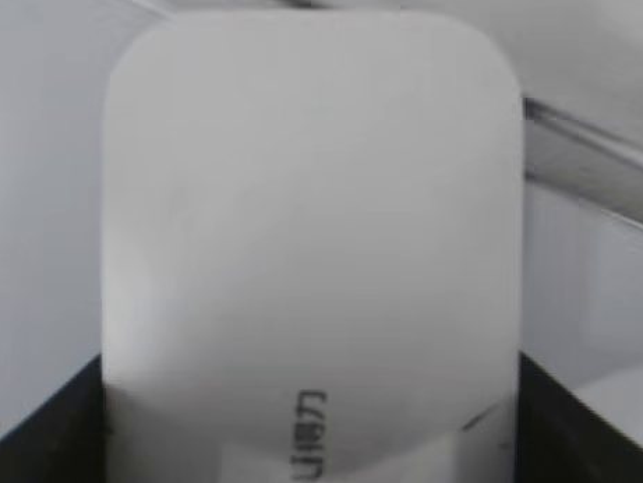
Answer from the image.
Quick one: how much further out is pixel 27,152 than pixel 442,303? Answer in centimeters. Leave out the unit. 2.3
Quick one: how much further out is pixel 13,172 than pixel 260,450? Answer in centimeters. Leave out the unit. 2.2
Quick one: how much further out is pixel 18,184 than the eraser @ 311,289? Answer in centimeters. Leave out the unit. 2.4
Compute the depth of pixel 151,461 in camera coordinates. Answer in centimeters. Leave out the unit. 10.0
Need depth of pixel 345,318 from the camera. Answer in centimeters. Leave out the unit. 9.7
Work out how far pixel 18,184 is from the eraser @ 311,289. Answer in centimeters. Leave out the unit. 6.0
how far is it pixel 13,172 to pixel 345,318
Answer in centimeters. Leave out the unit. 6.6
